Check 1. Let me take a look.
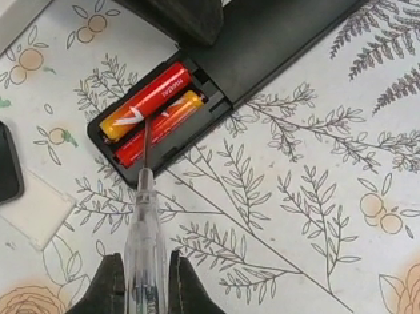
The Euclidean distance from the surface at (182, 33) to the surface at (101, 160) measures 6.5 cm.
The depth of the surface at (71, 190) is 23.1 cm.
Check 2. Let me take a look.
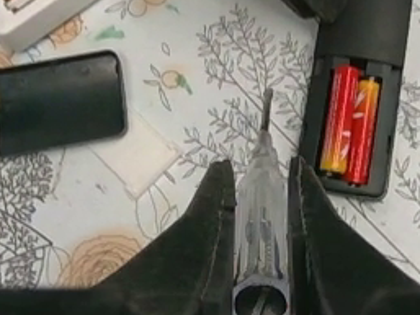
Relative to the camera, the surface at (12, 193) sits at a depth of 27.7 cm.
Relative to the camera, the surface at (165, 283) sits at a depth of 8.4 cm.
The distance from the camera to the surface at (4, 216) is 27.5 cm.
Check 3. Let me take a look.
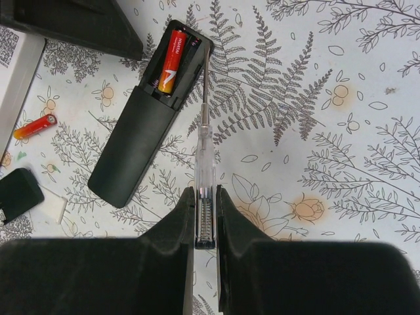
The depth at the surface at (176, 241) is 7.4 cm.
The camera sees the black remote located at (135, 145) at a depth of 20.0 cm.
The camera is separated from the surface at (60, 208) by 23.9 cm.
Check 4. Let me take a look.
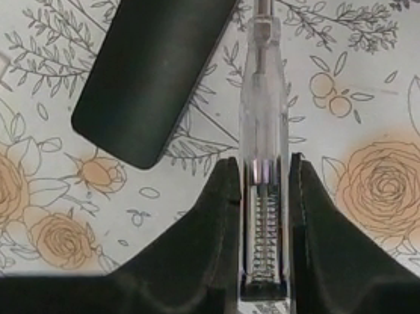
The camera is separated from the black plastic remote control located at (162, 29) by 21.0 cm.
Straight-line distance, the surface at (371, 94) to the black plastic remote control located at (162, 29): 7.9 cm.
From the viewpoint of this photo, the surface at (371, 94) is 21.2 cm away.
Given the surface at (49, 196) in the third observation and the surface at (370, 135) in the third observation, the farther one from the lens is the surface at (49, 196) in the third observation.
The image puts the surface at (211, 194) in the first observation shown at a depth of 22.5 cm.
